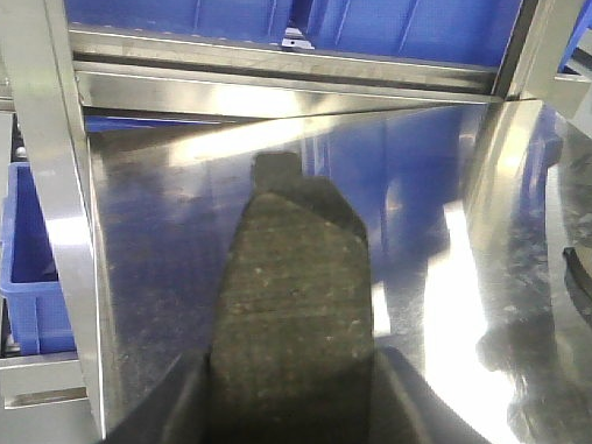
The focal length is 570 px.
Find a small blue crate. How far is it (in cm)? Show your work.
Location: (23, 246)
Edges: (7, 196), (46, 352)
Apparent size = √((46 - 7)² + (352 - 196)²) = 161 px
True size ≈ 29.5 cm
Distance from the camera = focal length · true size / apparent size = 570 · 29.5 / 161 = 104.4 cm
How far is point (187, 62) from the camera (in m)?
0.678
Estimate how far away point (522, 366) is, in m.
0.433
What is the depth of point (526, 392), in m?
0.415
